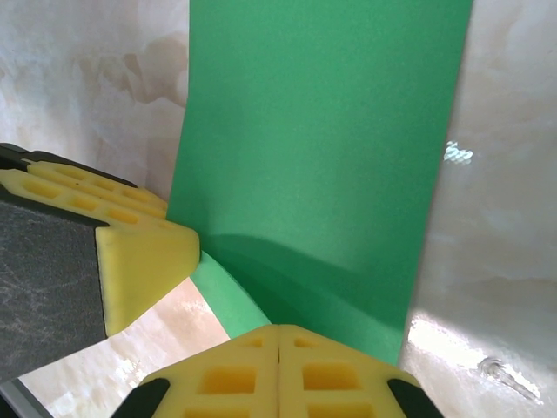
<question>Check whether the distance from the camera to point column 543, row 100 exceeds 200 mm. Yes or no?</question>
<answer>No.</answer>
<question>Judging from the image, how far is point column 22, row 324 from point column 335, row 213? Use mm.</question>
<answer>Estimated: 91 mm.</answer>
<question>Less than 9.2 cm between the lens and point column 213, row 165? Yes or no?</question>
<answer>No.</answer>
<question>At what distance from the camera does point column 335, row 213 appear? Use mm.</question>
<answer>110 mm.</answer>
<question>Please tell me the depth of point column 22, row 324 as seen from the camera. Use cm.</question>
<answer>Estimated at 9 cm.</answer>
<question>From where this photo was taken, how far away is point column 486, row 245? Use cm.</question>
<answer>It's roughly 9 cm from the lens.</answer>
